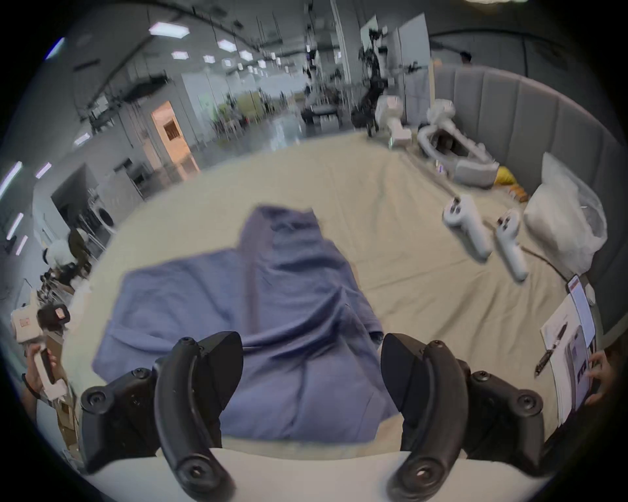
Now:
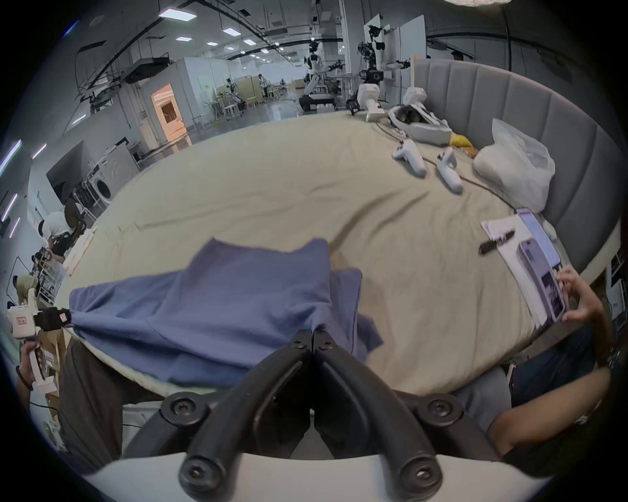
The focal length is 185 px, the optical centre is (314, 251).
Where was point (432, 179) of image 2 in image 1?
[493, 258]
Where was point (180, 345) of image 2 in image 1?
out of view
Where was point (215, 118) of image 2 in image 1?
[218, 136]
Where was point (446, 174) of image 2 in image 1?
[511, 253]
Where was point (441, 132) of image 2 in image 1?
[489, 172]
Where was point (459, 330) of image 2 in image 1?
out of view
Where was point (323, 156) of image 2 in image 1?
[356, 224]
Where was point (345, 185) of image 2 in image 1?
[398, 296]
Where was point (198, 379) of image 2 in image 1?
out of view
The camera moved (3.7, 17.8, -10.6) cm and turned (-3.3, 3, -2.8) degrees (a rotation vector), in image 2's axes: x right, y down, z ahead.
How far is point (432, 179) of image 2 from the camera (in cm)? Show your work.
Match in image 1: (493, 258)
Lens distortion: too large to triangulate
Depth by eye: about 33.9 cm
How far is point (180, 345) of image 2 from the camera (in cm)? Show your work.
Match in image 1: out of view, so can't triangulate
Depth by eye: about 13.8 cm
